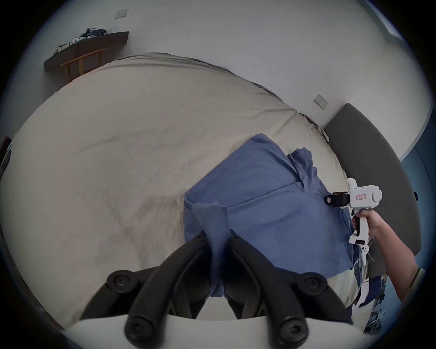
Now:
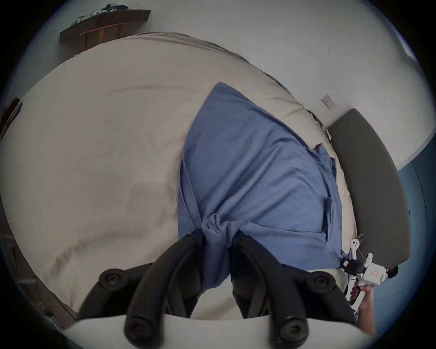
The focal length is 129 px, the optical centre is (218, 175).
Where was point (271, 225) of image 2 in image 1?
hidden
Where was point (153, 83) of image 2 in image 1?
[120, 131]
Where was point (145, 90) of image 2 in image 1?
[111, 144]
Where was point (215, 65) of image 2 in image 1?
[194, 87]
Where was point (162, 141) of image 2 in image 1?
[131, 214]
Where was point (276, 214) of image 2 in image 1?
hidden
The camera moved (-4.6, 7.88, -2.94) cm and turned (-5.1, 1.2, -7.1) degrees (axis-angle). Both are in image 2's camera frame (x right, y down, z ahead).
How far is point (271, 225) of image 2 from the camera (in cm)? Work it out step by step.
Same point in image 1: hidden, so can't triangulate
Estimated depth ≈ 19.1 cm
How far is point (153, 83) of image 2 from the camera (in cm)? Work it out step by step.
Same point in image 1: (120, 131)
Lens distortion: too large to triangulate
Estimated depth ≈ 22.9 cm
